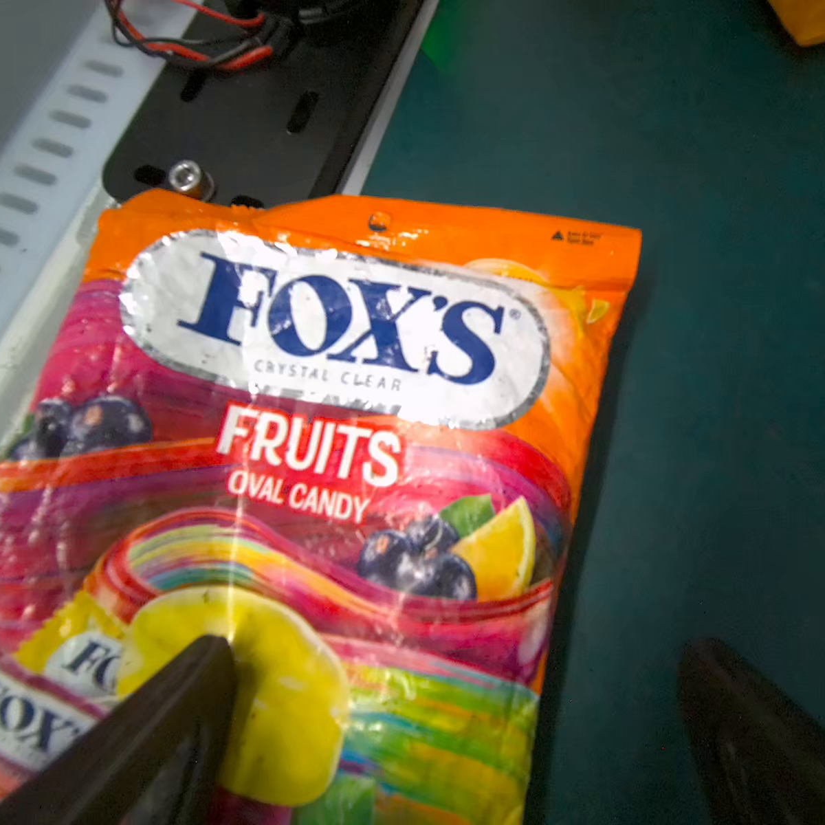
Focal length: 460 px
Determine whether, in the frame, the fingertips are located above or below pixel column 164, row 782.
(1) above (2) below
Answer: (1)
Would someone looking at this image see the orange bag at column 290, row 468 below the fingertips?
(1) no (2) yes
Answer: (1)
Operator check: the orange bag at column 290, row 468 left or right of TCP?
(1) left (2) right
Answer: (1)
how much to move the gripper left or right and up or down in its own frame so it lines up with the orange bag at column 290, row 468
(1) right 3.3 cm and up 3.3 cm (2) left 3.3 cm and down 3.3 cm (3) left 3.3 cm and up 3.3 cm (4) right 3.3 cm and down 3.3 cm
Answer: (3)
